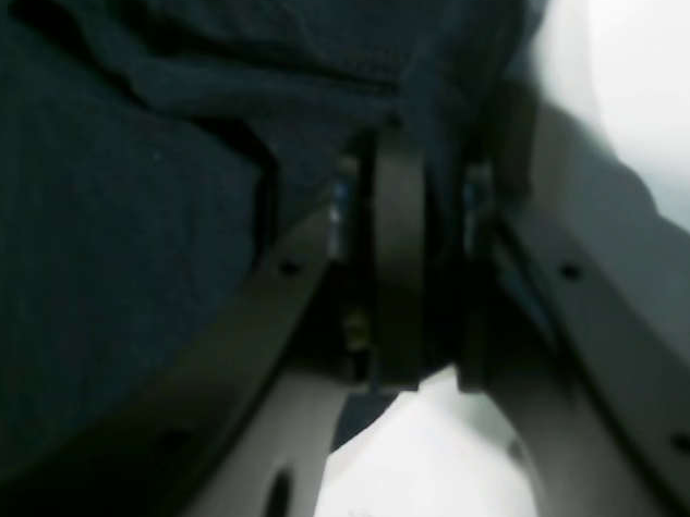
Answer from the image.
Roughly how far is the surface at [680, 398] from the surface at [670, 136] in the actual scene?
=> 0.053 m
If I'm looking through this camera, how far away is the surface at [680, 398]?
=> 0.059 m
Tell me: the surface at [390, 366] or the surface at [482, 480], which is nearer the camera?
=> the surface at [390, 366]
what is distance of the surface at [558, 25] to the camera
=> 0.103 m
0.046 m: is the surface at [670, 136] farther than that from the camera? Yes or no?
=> yes
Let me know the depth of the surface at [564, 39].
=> 0.103 m
